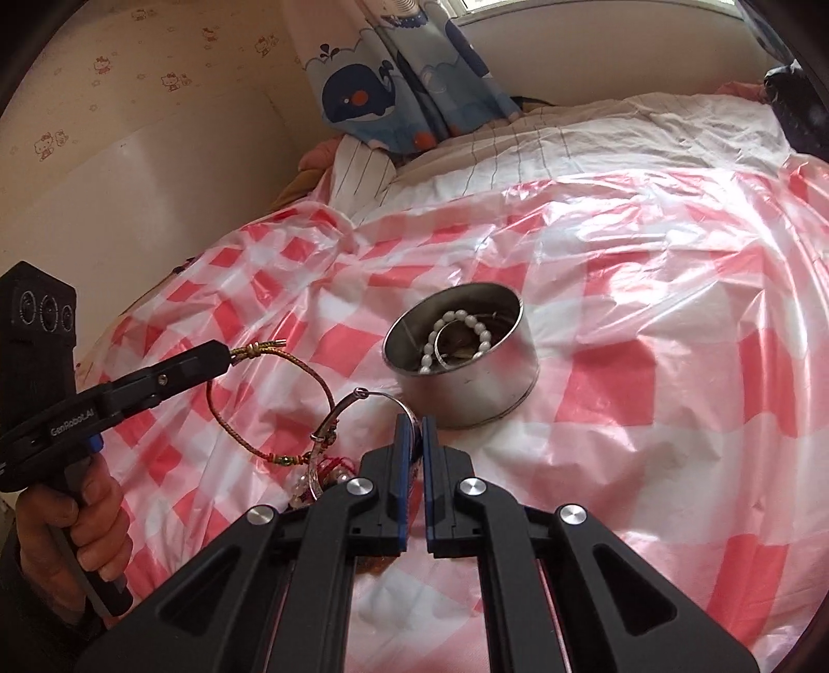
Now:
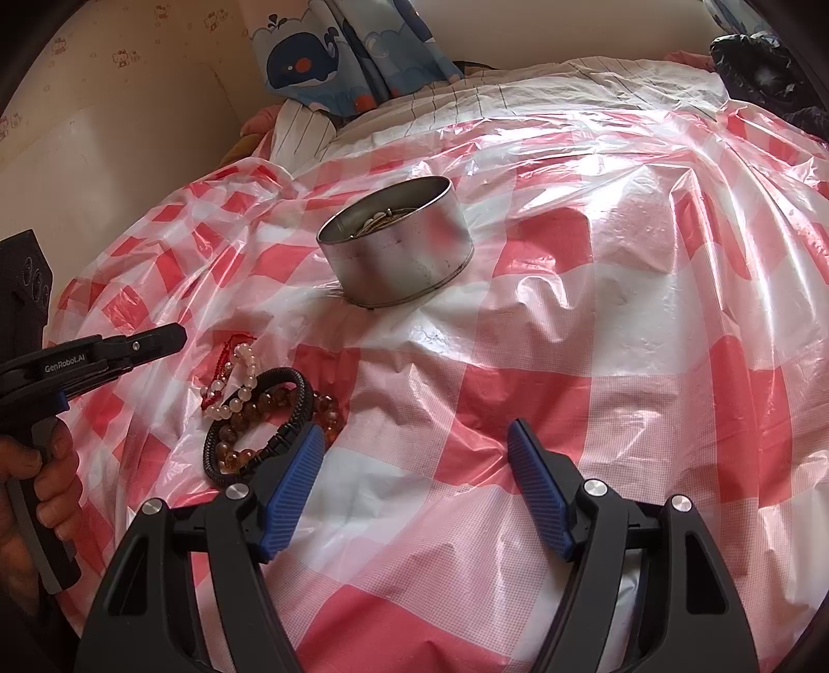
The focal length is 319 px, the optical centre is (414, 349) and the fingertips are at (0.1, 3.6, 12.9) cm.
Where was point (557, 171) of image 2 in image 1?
[627, 274]
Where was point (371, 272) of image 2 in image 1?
[439, 402]
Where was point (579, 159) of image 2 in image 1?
[650, 257]
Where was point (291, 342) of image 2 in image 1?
[356, 453]
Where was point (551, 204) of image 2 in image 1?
[620, 327]
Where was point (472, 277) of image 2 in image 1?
[535, 415]
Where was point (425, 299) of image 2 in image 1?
[488, 431]
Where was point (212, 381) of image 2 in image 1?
[278, 470]
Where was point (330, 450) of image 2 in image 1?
[390, 568]
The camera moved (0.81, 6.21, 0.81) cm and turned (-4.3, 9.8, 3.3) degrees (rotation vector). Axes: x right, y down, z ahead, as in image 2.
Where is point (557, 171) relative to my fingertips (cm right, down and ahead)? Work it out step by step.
In image 1: (627, 274)
Lens distortion: too large to triangulate
Depth by eye: about 20.9 cm
Right of the camera: about 11.4 cm
Down from the camera: about -14.3 cm
From the fingertips = (right, down, depth) - fingertips = (11.4, -14.3, 20.9) - (0.1, 3.6, 12.9) = (11.3, -17.9, 8.0) cm
Between the fingers? no
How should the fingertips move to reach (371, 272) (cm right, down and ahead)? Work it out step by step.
In image 1: (439, 402)
Lens distortion: small
Without the rotation = (439, 402) rotated by (4.3, -9.8, -3.3) degrees = (387, 378)
Shift in y = 378 - 272 = 106 px
Pixels from centre = 378 - 349 = 29 px
Depth = (focal length * move down - pixels from centre * move ahead) / shift = (319 * 6.21 - 29 * 0.81) / 106 = (1980.99 - 23.49) / 106 = 1957.5 / 106 = 18.5 cm
Right of the camera: about -2.6 cm
Down from the camera: about -4.6 cm
From the fingertips = (right, down, depth) - fingertips = (-2.6, -4.6, 18.5) - (0.1, 3.6, 12.9) = (-2.7, -8.2, 5.6) cm
Between the fingers? no
